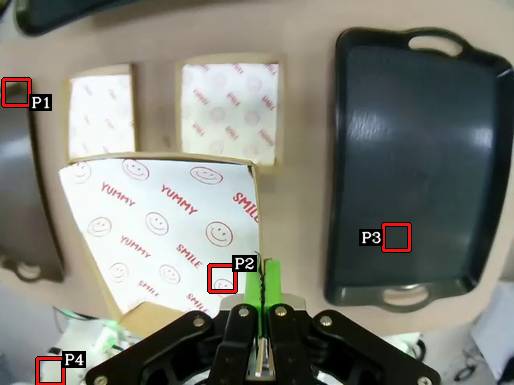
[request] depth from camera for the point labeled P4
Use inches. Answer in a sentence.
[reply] Relative to the camera, the point labeled P4 sits at a depth of 20.1 in.
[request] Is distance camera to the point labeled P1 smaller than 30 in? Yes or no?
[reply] yes
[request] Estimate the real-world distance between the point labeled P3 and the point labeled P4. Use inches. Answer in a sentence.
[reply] The direct distance between the point labeled P3 and the point labeled P4 works out to 32.8 in.
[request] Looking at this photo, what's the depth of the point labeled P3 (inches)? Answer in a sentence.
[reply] The point labeled P3 has a depth from the camera of 15.8 in.
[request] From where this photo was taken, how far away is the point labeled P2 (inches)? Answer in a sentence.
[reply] The distance between the lens and the point labeled P2 is 6.9 in.
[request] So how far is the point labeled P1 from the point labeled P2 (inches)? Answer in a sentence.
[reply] Going straight from the point labeled P1 to the point labeled P2 covers 20.4 in.
